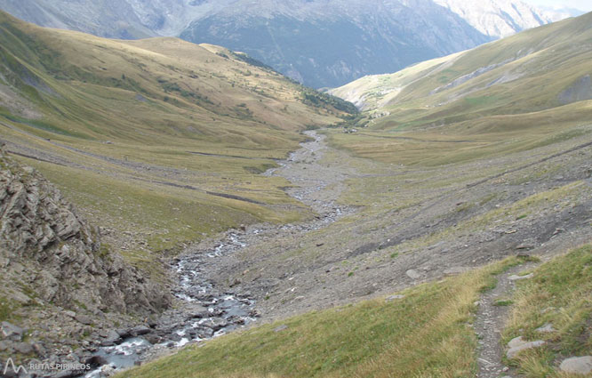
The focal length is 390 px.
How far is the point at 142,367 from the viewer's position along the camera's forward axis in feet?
81.8

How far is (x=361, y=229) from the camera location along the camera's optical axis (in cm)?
5903

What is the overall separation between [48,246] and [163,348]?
12.7 m

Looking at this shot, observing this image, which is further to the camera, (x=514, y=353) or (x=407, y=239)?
(x=407, y=239)

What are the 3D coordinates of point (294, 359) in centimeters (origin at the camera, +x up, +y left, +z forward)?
(-852, 7, 1936)

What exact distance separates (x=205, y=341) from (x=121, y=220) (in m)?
36.7

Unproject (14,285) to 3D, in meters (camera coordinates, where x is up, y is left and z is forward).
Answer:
(-6.88, 19.98, 27.53)

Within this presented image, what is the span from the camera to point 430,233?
45.2 metres

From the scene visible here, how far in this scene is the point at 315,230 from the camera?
6844cm

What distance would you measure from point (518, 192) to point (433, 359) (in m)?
39.0

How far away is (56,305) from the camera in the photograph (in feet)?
94.3

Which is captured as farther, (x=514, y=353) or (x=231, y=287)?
(x=231, y=287)

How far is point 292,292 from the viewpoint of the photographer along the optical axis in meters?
39.8

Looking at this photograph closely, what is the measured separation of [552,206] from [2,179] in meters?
46.0

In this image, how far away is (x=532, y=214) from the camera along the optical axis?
1302 inches

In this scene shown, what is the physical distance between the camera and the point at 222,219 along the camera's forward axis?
74.8 metres

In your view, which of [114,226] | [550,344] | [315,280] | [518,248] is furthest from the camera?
[114,226]

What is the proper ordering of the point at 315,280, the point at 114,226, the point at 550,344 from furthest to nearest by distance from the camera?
the point at 114,226 → the point at 315,280 → the point at 550,344

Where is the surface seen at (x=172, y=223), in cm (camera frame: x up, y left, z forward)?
(-587, 2086, 6569)

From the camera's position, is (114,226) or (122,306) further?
(114,226)

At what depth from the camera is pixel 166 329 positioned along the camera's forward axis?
33.5 meters

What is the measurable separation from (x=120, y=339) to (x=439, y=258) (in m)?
26.0

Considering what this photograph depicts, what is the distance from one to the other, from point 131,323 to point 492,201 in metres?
40.4
